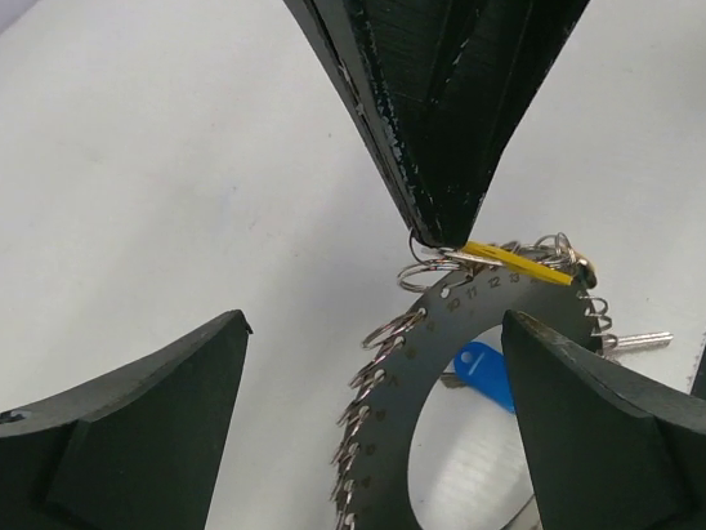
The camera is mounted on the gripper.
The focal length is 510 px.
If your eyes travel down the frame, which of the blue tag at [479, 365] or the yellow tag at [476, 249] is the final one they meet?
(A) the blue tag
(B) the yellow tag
A
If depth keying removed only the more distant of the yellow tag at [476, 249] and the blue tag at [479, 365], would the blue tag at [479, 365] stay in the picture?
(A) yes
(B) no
B
